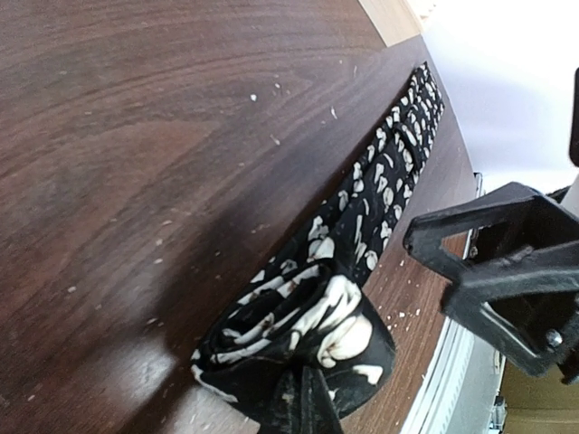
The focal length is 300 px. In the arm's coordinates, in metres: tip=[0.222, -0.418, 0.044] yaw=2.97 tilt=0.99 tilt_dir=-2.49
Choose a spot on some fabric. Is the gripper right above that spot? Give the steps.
Fabric: pixel (298, 353)
Where the gripper would land: (240, 363)
Error right in the picture ≈ -0.007 m, after correcting for the viewing angle (in raw pixels, the point is right of the landing spot)
Error up in the picture ≈ 0.012 m
Picture right, in the arm's axes = (cos(yaw), sin(yaw)) = (cos(2.97), sin(2.97)) = (-0.985, 0.171)
Picture up, in the arm's axes = (-sin(yaw), cos(yaw)) = (-0.171, -0.985)
Move = error right × picture right + error up × picture up = -0.007 × (-0.985, 0.171) + 0.012 × (-0.171, -0.985) = (0.005, -0.013) m
Target = tip + move = (0.222, -0.418) + (0.005, -0.013) = (0.227, -0.431) m
Distance to move = √(0.005² + (-0.013)²) = 0.014 m
Lined up (within 0.02 m)? 0.014 < 0.02, so yes
